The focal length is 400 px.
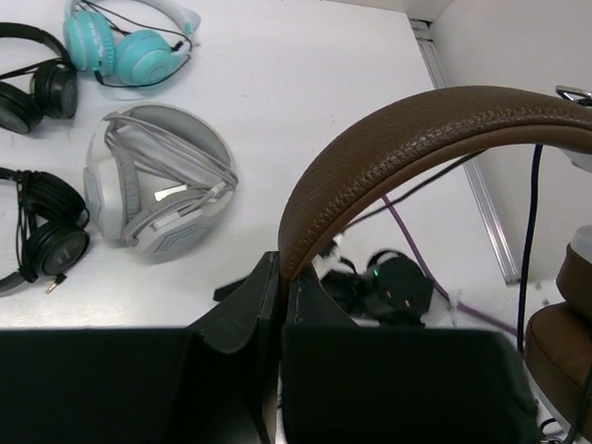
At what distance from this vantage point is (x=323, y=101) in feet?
2.428

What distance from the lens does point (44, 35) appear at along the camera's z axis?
0.558 m

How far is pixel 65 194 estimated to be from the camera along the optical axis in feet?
1.524

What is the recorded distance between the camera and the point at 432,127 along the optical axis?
0.319ft

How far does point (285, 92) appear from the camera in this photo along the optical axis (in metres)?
0.714

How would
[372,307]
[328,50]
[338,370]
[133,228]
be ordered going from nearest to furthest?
[338,370] < [372,307] < [133,228] < [328,50]

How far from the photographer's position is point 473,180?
2.731ft

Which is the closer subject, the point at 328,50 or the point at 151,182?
the point at 151,182

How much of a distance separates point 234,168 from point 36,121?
0.258m

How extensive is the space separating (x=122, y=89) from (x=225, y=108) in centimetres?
15.8

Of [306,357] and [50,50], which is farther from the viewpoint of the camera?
[50,50]

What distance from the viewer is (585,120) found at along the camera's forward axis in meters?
0.098

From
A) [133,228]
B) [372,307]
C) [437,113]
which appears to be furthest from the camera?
[133,228]

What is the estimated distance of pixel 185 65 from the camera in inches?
25.66

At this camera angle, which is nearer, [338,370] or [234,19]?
[338,370]

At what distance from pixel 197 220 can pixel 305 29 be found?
502 mm

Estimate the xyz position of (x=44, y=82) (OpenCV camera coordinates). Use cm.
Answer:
(-31.4, -17.4, 49.4)

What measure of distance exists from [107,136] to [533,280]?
831 mm

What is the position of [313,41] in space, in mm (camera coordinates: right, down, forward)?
(34, -359, 780)

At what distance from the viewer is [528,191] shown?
797 mm

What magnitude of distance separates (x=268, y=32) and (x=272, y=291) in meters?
0.742

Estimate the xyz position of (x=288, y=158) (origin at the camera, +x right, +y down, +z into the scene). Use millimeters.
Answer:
(-12, -108, 672)

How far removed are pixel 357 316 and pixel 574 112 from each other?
0.405m
